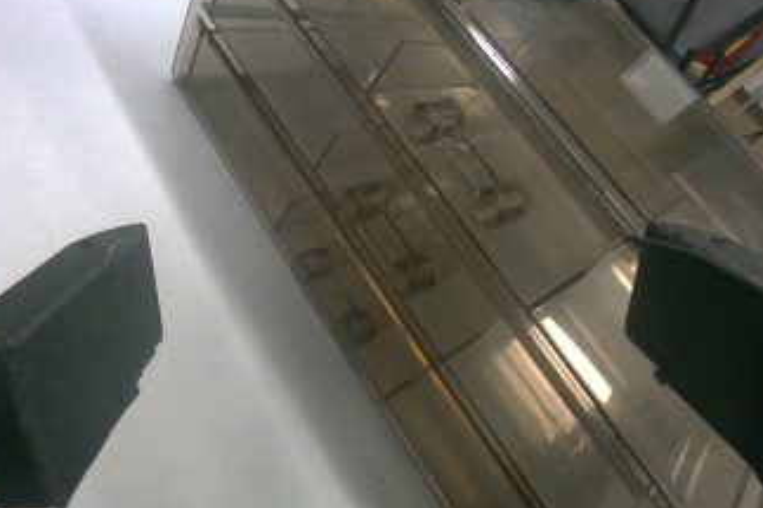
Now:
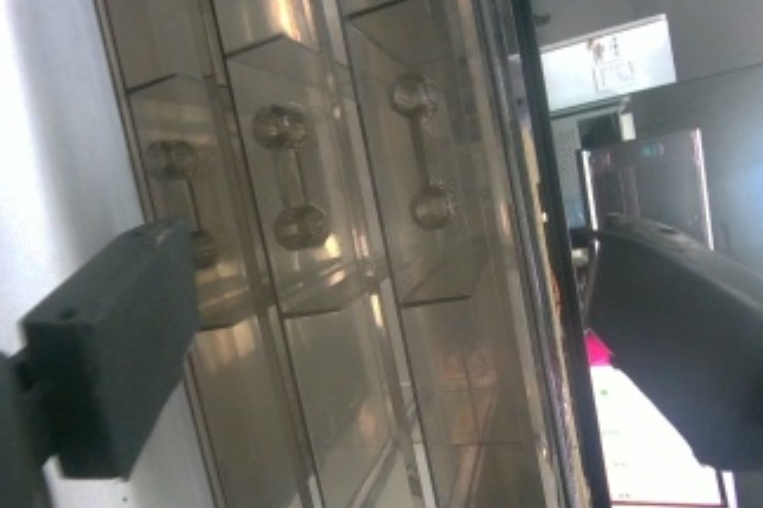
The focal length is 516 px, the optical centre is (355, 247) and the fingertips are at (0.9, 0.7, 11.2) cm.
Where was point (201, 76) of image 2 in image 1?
[310, 193]
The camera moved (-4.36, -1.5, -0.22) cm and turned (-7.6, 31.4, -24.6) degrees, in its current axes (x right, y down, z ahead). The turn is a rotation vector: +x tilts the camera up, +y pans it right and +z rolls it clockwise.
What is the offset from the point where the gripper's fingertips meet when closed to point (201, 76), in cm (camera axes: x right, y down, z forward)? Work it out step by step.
Same point in image 1: (310, 193)
Lens distortion: small
Corrected for the turn = (310, 193) rotated by (7.6, -31.4, 24.6) degrees = (34, 15)
Parallax in x = 34 - 201 = -167 px
Pixels from centre = 34 - 355 = -321 px
Depth = (focal length * move right - pixels from centre * move ahead) / parallax = (516 * (-4.36) - (-321) * (-0.22)) / (-167) = (-2249.76 - 70.62) / (-167) = -2320.38 / (-167) = 13.9 cm
Right of the camera = (x - centre x) * depth / focal length = (201 - 355) * 13.9 / 516 = -4.1 cm
Down from the camera = (y - centre y) * depth / focal length = (76 - 247) * 13.9 / 516 = -4.6 cm
From the fingertips = (right, down, depth) - fingertips = (-4.1, -4.6, 13.9) - (0.9, 0.7, 11.2) = (-5.0, -5.3, 2.7) cm
Would the fingertips close on that exact spot? no
